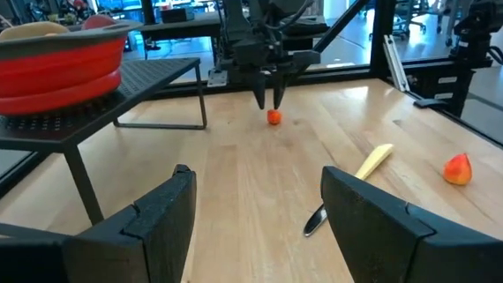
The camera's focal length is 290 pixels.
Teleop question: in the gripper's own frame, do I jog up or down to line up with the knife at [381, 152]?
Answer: It's down.
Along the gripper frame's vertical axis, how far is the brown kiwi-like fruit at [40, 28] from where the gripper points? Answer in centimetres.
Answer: It's 5.2 centimetres up in the gripper's frame.
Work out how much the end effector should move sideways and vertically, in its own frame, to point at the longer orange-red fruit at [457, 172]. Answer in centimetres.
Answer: Shift 25.7 centimetres right and 10.9 centimetres down.
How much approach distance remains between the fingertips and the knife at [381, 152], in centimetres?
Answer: 26.8 centimetres in the pointing direction.
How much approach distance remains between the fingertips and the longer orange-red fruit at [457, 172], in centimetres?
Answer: 20.2 centimetres in the pointing direction.
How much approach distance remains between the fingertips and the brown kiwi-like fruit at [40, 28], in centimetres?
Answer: 21.3 centimetres in the pointing direction.
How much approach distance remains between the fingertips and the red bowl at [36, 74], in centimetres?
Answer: 16.2 centimetres in the pointing direction.
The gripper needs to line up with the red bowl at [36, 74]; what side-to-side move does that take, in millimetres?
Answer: Around 189 millimetres left.
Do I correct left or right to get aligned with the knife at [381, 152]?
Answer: Right, that's it.
